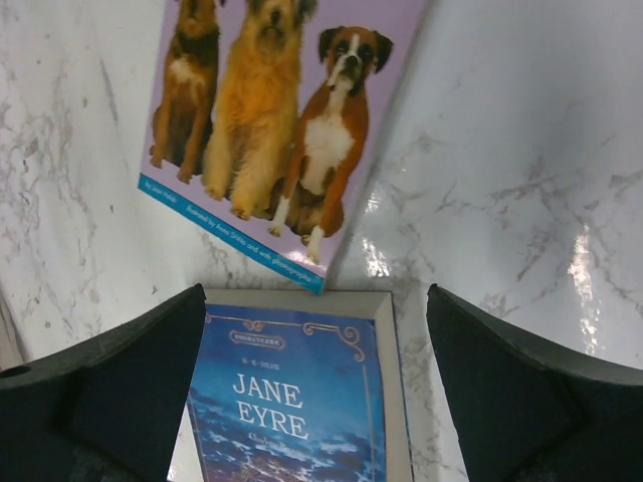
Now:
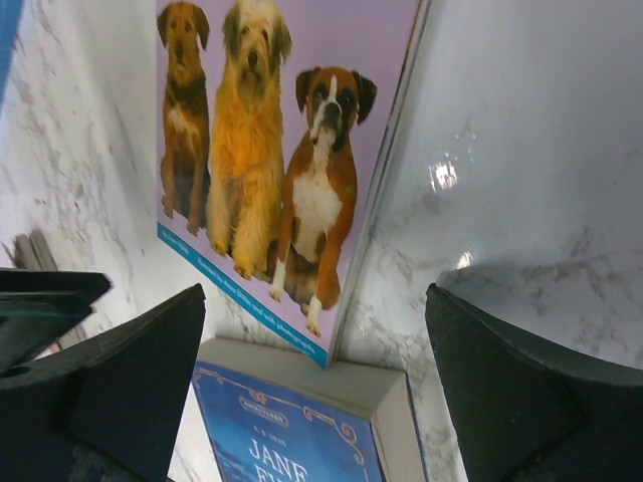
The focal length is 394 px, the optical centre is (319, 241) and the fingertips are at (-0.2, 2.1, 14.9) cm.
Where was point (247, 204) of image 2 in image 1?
[253, 148]
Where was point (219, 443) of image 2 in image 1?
[196, 389]
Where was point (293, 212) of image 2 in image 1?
[303, 151]
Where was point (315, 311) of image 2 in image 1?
[317, 240]
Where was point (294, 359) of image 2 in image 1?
[286, 293]
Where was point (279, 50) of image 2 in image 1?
[304, 11]
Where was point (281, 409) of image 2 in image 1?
[279, 331]
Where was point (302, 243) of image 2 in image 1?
[310, 179]
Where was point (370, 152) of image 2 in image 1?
[381, 97]
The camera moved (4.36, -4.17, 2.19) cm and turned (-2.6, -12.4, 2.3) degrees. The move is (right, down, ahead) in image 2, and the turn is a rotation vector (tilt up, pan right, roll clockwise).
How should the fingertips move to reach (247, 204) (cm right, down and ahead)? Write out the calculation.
Match in image 1: (253, 148)
Lens distortion: small
With the camera's turn undone = (253, 148) rotated by (2.6, 12.4, -2.3) degrees = (335, 131)
Parallax in x = 335 - 247 = 88 px
Pixels from centre = 335 - 319 = 16 px
Depth = (focal length * move right - pixels from centre * move ahead) / parallax = (394 * 4.36 - 16 * 2.19) / 88 = (1717.84 - 35.04) / 88 = 1682.8 / 88 = 19.1 cm
Right of the camera = (x - centre x) * depth / focal length = (247 - 319) * 19.1 / 394 = -3.5 cm
Down from the camera = (y - centre y) * depth / focal length = (204 - 241) * 19.1 / 394 = -1.8 cm
Offset = (right, down, depth) - fingertips = (-3.5, -1.8, 19.1) - (-0.2, 2.1, 14.9) = (-3.3, -3.9, 4.2) cm
Between the fingers? no
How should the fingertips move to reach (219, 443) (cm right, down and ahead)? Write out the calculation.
Match in image 1: (196, 389)
Lens distortion: small
With the camera's turn undone = (196, 389) rotated by (2.6, 12.4, -2.3) degrees = (291, 366)
Parallax in y = 366 - 443 = -77 px
Pixels from centre = 366 - 241 = 125 px
Depth = (focal length * move down - pixels from centre * move ahead) / parallax = (394 * (-4.17) - 125 * 2.19) / (-77) = (-1642.98 - 273.75) / (-77) = -1916.73 / (-77) = 24.9 cm
Right of the camera = (x - centre x) * depth / focal length = (219 - 319) * 24.9 / 394 = -6.3 cm
Down from the camera = (y - centre y) * depth / focal length = (443 - 241) * 24.9 / 394 = 12.8 cm
Offset = (right, down, depth) - fingertips = (-6.3, 12.8, 24.9) - (-0.2, 2.1, 14.9) = (-6.1, 10.7, 10.0) cm
Between the fingers? no
